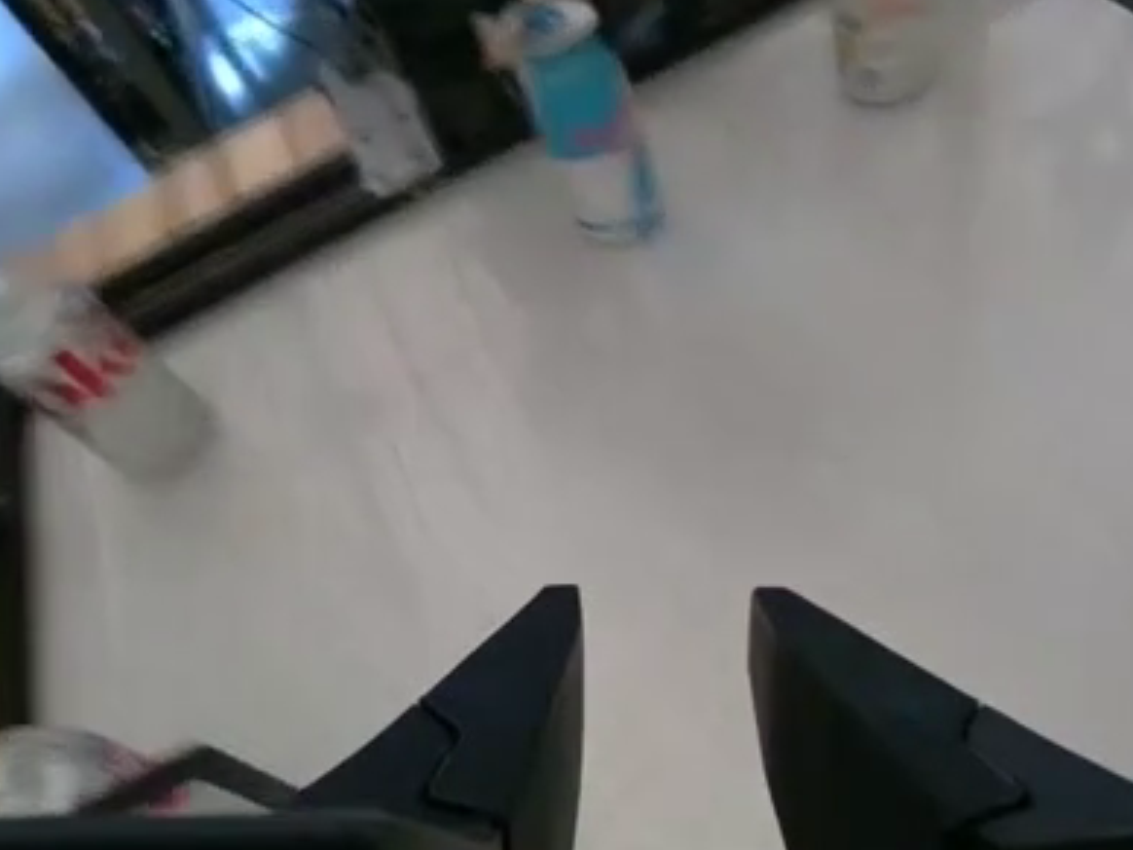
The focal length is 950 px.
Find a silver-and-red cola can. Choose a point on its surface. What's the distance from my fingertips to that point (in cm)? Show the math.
Where the fingertips would meet: at (666, 632), depth ≈ 11.0 cm
Silver-and-red cola can: at (65, 354), depth ≈ 48.9 cm
Ahead = object depth − fingertip depth = 48.9 − 11.0 = 37.9 cm
Right of the fingertips ≈ -27.7 cm
Down from the fingertips ≈ -7.7 cm
Distance = √(ahead² + right² + down²) = √(37.9² + (-27.7)² + (-7.7)²) = 47.6 cm
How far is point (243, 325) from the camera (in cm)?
64.0
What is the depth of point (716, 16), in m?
0.65
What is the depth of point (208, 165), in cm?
74.6
